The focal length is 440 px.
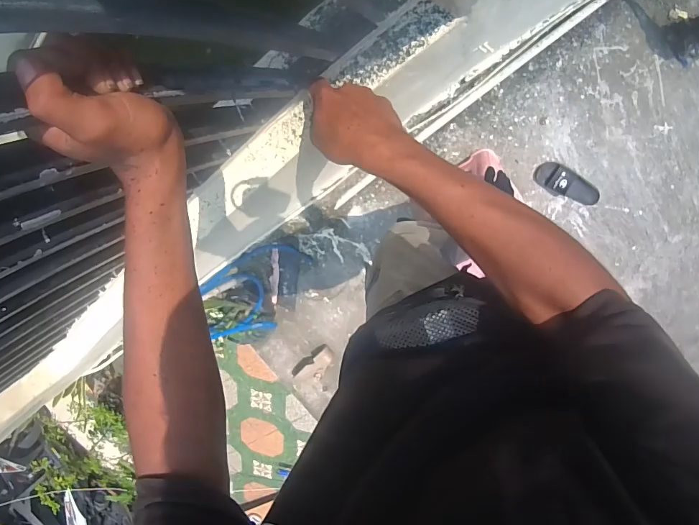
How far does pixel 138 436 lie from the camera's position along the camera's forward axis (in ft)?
0.943

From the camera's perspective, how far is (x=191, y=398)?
292 mm

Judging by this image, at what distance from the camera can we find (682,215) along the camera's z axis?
146.6 centimetres

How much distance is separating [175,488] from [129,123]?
0.255m

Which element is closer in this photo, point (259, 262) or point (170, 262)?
point (170, 262)

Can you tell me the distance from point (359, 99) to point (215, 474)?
14.22 inches

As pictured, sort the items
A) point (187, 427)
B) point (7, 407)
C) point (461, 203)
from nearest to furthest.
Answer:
point (187, 427) < point (461, 203) < point (7, 407)

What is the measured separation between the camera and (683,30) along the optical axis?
112.4 centimetres

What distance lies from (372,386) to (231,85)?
286 millimetres

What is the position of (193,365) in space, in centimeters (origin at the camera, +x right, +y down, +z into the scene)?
(-11.0, 7.3, 29.4)

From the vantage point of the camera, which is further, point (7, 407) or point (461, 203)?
point (7, 407)

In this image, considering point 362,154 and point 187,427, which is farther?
point 362,154

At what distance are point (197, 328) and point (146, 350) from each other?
4.1 cm

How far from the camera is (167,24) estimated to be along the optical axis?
0.199m

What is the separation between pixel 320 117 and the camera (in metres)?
0.408

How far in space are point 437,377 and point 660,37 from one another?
1.704m

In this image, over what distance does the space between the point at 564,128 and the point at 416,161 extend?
1423mm

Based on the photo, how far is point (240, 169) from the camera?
1.882ft

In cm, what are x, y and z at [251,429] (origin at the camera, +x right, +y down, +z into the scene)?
(-58.0, 100.5, 249.1)

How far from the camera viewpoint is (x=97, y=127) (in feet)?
0.611

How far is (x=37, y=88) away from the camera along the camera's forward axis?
0.157 m

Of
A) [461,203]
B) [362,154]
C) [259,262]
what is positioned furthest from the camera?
[259,262]

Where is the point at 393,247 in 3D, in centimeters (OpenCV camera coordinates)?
(8.8, -3.0, 89.3)
